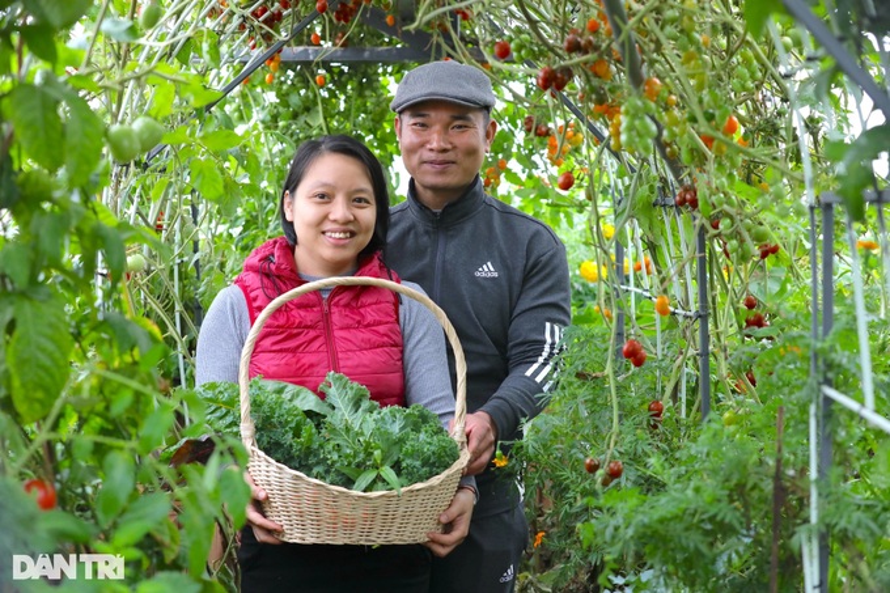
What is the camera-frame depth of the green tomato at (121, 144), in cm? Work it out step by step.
Edge pixels: (123, 124), (123, 164)
Actual size across the view ≈ 4.8 cm
Size in pixels = 164 - 124 = 40 px
Focal length ≈ 1130 px
Distance = focal length * actual size / size in pixels = 1130 * 4.8 / 40 = 135.6 cm
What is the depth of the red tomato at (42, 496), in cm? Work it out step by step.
Edge pixels: (29, 480), (54, 508)
Actual size across the view ≈ 3.8 cm
Size in pixels = sqrt((54 - 29)^2 + (508 - 480)^2) = 38 px
Distance = focal length * actual size / size in pixels = 1130 * 3.8 / 38 = 113.0 cm
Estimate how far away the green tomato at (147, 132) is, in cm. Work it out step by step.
Edge pixels: (140, 116), (152, 149)
Actual size across the view ≈ 4.5 cm
Size in pixels = sqrt((152 - 140)^2 + (149 - 116)^2) = 35 px
Distance = focal length * actual size / size in pixels = 1130 * 4.5 / 35 = 145.3 cm
